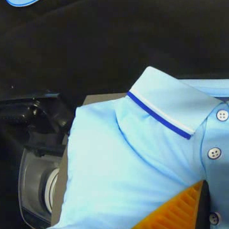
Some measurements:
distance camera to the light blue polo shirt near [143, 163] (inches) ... 7
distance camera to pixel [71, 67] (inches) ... 31
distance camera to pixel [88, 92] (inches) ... 35
